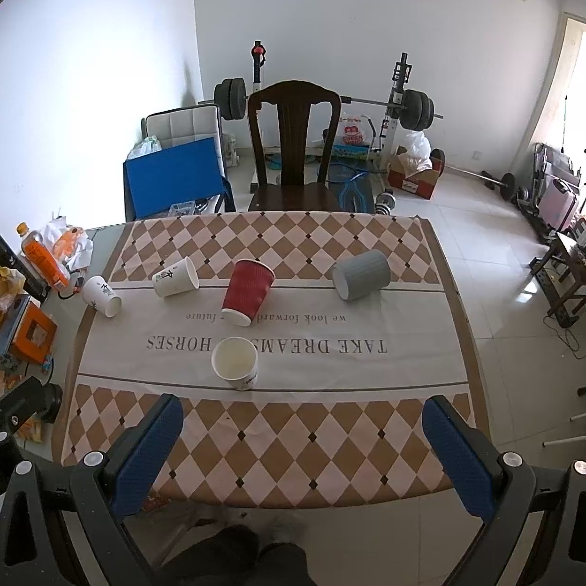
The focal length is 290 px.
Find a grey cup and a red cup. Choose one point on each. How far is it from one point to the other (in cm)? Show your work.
Grey cup: at (360, 276), depth ~ 55.6 cm
Red cup: at (250, 282), depth ~ 54.2 cm
Difference across the image ~ 21.1 cm
Depth difference = 55.6 - 54.2 = 1.4 cm
Straight-line distance = sqrt(difference across the image**2 + depth difference**2) = sqrt(21.1**2 + 1.4**2) = 21.1 cm
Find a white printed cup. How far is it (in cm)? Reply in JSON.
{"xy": [96, 293], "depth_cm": 53.4}
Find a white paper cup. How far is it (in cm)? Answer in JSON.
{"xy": [234, 356], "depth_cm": 45.4}
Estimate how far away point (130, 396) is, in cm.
48.1
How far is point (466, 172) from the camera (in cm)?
225.2
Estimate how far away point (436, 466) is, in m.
0.430
